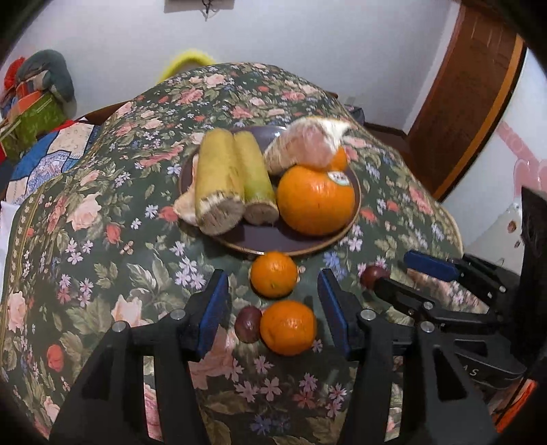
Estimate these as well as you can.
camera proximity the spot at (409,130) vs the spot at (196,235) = The spot at (196,235).
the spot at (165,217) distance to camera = 17.2 cm.
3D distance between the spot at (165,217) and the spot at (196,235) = 3.4 cm.
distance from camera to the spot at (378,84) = 138.9 cm.
